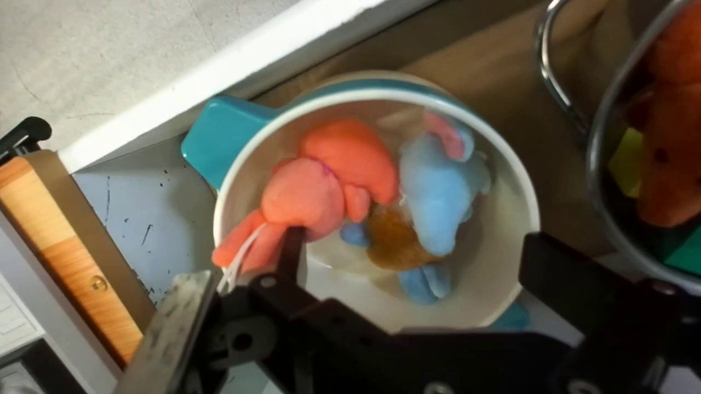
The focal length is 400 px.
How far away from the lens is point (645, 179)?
12.7cm

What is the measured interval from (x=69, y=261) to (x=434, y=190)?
157 mm

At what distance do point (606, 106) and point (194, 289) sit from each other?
0.129 m

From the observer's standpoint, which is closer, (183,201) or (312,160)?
(312,160)

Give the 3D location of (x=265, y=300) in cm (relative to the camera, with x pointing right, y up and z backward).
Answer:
(-2.1, -2.6, -10.1)

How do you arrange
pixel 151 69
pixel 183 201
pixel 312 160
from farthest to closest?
pixel 151 69
pixel 183 201
pixel 312 160

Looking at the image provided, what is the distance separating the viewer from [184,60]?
754 millimetres

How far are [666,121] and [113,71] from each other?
923 mm

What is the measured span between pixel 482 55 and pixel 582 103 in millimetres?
47

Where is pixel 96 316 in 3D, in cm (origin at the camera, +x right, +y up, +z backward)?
(-11.4, -5.3, -18.0)

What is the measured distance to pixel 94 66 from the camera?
2.675 ft

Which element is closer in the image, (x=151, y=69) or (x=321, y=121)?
(x=321, y=121)

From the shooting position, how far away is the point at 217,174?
170 millimetres

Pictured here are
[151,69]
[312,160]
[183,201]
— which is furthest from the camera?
[151,69]

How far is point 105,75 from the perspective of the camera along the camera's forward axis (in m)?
0.815

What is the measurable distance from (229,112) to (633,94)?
0.455 feet

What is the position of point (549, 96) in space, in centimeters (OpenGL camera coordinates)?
(8.9, 4.5, -18.0)

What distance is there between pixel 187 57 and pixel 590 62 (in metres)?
0.740

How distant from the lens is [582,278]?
0.383ft

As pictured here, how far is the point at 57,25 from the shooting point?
80.6cm

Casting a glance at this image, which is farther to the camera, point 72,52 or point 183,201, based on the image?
point 72,52

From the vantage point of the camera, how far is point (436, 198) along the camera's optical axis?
0.158 metres

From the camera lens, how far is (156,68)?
2.548ft
